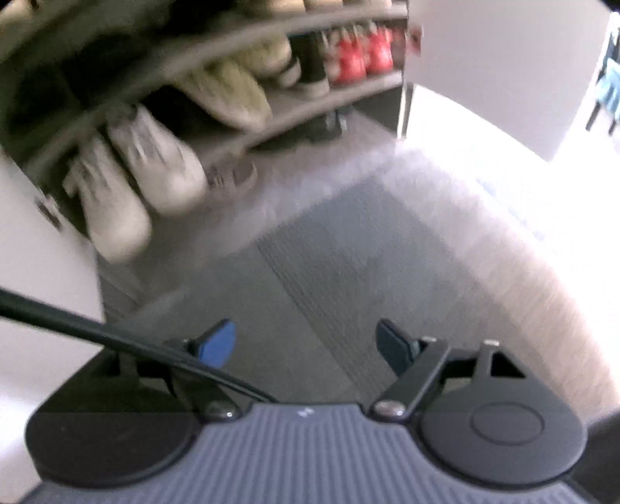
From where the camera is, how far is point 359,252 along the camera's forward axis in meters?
0.538

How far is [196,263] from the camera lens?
567 millimetres

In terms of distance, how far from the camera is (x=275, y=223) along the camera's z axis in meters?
0.595

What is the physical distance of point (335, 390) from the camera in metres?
0.414

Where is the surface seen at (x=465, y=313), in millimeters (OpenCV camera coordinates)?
(275, 94, 447)

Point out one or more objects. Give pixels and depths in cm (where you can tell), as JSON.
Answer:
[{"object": "grey shoe rack", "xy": [271, 128], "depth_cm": 48.0}, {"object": "black cable", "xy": [97, 330]}, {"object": "dark floor mat", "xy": [349, 271], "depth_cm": 51.8}]

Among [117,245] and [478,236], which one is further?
[478,236]

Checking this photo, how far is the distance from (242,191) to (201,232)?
0.134 meters

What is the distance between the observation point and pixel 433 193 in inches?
23.50

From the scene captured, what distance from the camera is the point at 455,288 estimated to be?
18.73 inches

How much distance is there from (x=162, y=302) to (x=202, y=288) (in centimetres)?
9.6

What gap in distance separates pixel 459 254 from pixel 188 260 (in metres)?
0.549

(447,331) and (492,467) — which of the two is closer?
(492,467)

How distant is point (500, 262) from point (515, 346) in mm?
175

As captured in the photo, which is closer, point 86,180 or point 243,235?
point 86,180

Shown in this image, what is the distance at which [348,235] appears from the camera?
0.561 meters

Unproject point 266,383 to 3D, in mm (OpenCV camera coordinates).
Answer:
(-66, 199, 432)

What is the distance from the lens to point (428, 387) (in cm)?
6.9
